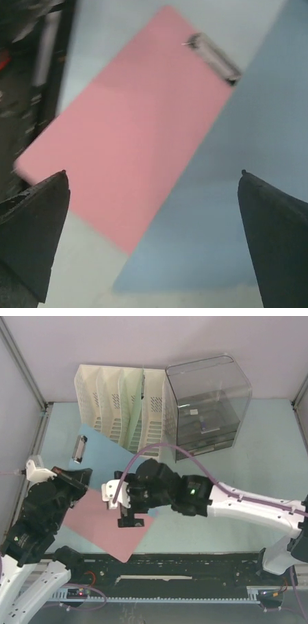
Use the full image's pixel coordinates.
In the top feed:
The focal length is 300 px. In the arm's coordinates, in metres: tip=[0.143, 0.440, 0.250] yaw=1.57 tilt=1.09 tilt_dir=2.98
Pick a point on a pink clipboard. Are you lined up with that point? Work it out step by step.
Pink clipboard: at (137, 130)
Spot straight below the gripper: (100, 188)
Error right in the image ~ 0.047 m
Error up in the image ~ 0.076 m
Image right, in the arm's axes = (cos(yaw), sin(yaw)) = (cos(1.57), sin(1.57)) = (0.001, 1.000)
Image up, in the arm's axes = (-sin(yaw), cos(yaw)) = (-1.000, 0.001)
Move = error right * image right + error up * image up = 0.047 * (0.001, 1.000) + 0.076 * (-1.000, 0.001) = (-0.076, 0.047) m
Target = tip + move = (0.143, 0.440) + (-0.076, 0.047) = (0.067, 0.487) m
Distance to move = sqrt((-0.076)**2 + 0.047**2) = 0.089 m
Lined up (within 0.02 m)? 0.089 >= 0.02, so no
